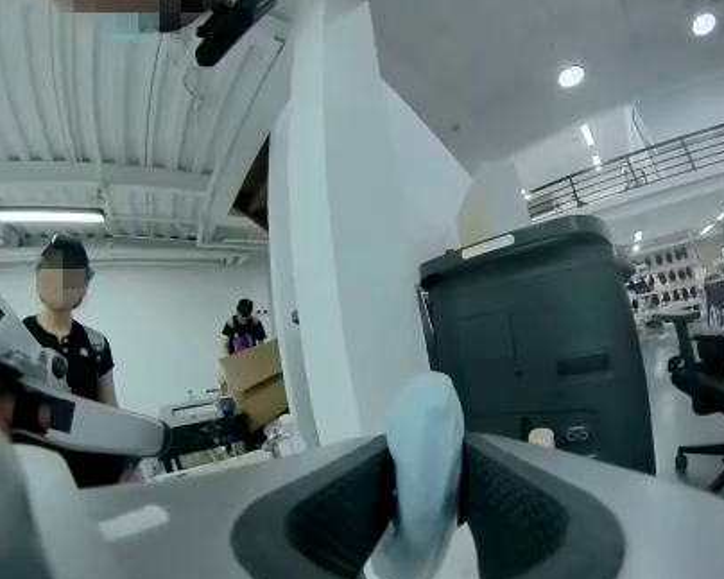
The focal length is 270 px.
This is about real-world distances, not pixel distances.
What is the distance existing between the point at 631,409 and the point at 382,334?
23.05 inches

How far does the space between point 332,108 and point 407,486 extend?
0.798 metres

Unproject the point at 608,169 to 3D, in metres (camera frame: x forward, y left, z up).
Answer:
(3.793, -4.797, 2.569)

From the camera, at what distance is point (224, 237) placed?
139.52 inches

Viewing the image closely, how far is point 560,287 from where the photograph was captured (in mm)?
483

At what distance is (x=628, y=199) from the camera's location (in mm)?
3366

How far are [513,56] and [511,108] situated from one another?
4.121 ft

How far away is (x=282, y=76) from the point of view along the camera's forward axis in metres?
1.357

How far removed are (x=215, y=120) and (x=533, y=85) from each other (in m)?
5.382

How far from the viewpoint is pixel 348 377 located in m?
0.532

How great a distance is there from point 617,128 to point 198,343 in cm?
840.7

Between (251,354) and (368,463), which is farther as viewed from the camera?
(251,354)

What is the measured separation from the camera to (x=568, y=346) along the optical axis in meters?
0.458

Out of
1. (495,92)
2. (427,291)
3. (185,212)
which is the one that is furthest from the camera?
(495,92)

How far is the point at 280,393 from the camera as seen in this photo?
163.2 centimetres

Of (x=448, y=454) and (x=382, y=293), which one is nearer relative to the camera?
(x=448, y=454)

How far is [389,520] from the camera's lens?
8.8 centimetres

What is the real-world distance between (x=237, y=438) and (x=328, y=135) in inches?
59.55

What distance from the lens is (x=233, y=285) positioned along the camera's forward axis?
13.294 feet

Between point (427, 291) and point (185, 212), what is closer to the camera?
point (427, 291)

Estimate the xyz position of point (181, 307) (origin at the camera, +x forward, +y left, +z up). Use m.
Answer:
(3.580, 2.501, -0.222)

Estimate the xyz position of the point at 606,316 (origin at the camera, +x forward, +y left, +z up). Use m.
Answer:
(0.418, -0.504, -0.053)

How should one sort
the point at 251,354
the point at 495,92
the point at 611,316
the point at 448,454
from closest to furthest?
the point at 448,454 < the point at 611,316 < the point at 251,354 < the point at 495,92
